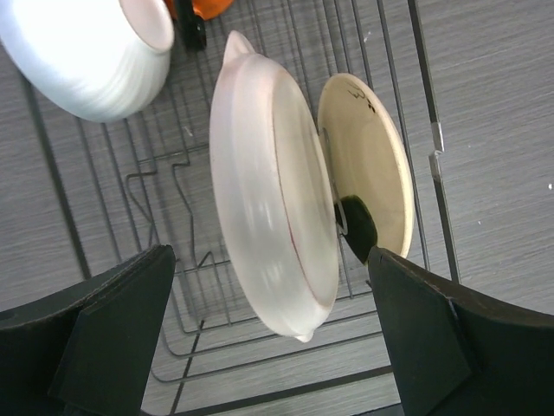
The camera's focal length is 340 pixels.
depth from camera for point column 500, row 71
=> 33.0cm
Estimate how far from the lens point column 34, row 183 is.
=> 32.6cm
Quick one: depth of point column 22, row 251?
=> 33.3cm
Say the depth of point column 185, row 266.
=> 34.1cm
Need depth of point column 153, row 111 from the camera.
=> 32.3cm
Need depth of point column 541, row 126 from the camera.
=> 33.7cm
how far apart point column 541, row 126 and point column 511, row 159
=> 4.3cm
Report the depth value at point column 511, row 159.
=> 34.0cm
